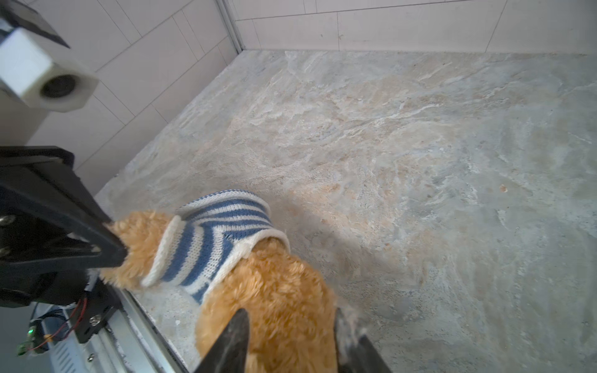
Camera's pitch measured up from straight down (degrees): 39°
